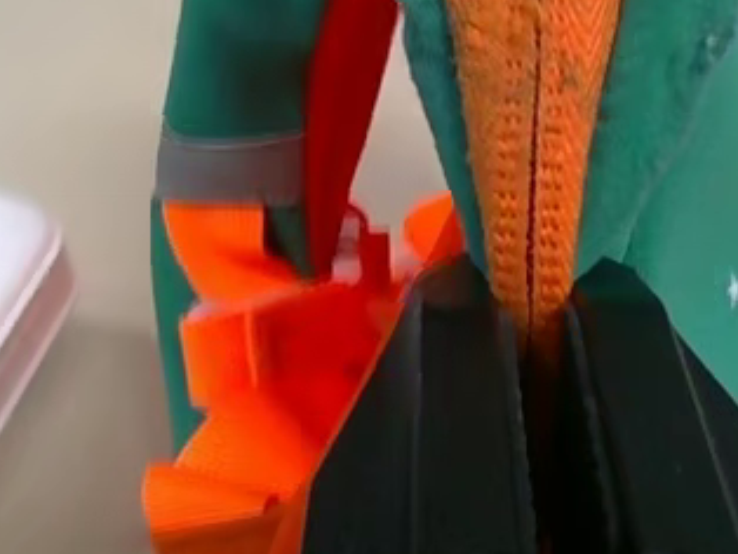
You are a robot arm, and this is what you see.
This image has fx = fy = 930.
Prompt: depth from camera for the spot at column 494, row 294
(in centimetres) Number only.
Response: 7.7

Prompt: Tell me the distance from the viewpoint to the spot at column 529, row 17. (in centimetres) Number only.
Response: 7.6

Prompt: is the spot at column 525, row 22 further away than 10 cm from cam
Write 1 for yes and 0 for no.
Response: 0

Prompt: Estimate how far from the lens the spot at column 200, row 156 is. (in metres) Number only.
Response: 0.160

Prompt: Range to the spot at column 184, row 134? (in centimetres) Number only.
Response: 16.0

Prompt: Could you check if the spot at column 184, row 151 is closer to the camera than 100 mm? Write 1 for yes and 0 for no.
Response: 0

